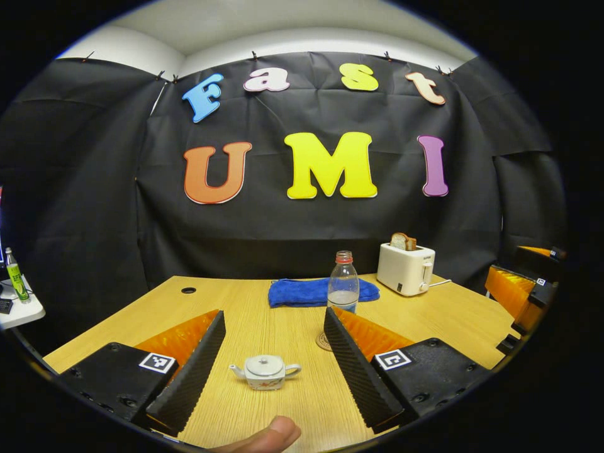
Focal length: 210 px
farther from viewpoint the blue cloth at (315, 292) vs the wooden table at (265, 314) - The blue cloth
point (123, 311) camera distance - 33 centimetres
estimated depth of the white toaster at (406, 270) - 52 centimetres
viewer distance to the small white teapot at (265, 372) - 19 centimetres
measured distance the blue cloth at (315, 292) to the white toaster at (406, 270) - 28 centimetres
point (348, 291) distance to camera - 31 centimetres
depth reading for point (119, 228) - 60 centimetres
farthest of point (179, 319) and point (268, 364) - Point (179, 319)
